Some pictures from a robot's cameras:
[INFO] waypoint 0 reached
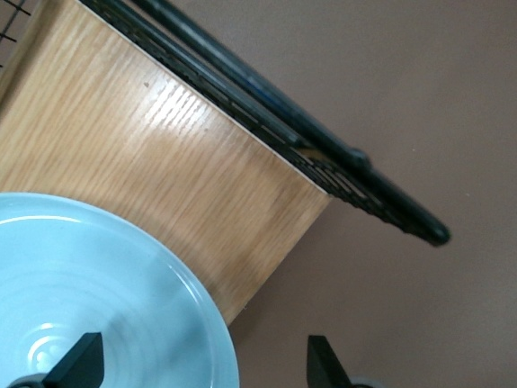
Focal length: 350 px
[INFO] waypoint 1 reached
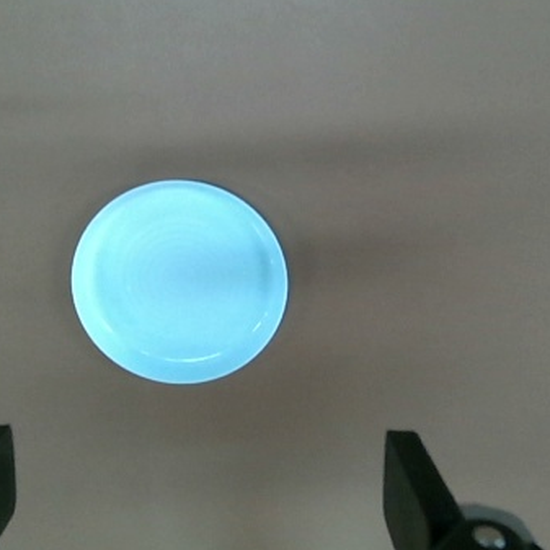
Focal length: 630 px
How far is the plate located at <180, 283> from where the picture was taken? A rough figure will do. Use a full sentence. The plate located at <180, 283> has a depth from the camera of 558 millimeters.
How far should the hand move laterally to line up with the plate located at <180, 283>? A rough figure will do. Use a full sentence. The TCP must translate sideways to align with the plate located at <180, 283>, by 45 millimeters left.
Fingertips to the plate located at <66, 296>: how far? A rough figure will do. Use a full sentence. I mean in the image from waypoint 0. The plate located at <66, 296> is located 72 millimeters from the end effector's fingertips.
